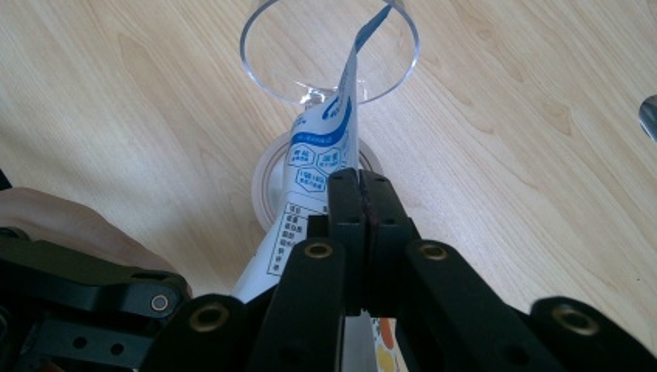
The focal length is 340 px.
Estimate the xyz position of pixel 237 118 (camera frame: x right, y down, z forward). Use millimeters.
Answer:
(-77, -59, 290)

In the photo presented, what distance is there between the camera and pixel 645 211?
12.13 inches

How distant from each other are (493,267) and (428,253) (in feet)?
0.83

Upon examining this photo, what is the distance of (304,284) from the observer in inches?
2.56

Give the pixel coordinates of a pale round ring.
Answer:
(265, 182)

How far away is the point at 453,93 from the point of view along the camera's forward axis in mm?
308

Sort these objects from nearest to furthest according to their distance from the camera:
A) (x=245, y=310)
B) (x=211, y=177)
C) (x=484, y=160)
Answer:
(x=245, y=310)
(x=211, y=177)
(x=484, y=160)

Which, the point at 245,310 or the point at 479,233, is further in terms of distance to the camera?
the point at 479,233

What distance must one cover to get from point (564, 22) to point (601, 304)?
267 millimetres

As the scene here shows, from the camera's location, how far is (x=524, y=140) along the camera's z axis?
0.31 meters

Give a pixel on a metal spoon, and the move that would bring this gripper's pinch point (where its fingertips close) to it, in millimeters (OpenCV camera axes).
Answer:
(648, 117), offset (299, -75, 208)

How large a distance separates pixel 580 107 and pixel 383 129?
0.633ft

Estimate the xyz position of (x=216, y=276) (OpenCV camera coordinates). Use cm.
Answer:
(-9.0, 7.2, 27.1)

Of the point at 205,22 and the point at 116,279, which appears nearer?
the point at 116,279

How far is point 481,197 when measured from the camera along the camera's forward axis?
0.30 meters

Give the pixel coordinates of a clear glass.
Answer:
[330,51]

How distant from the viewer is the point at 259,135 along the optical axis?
28.9cm

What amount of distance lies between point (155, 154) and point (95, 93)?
0.243ft

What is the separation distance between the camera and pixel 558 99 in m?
0.32

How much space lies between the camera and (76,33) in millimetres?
288
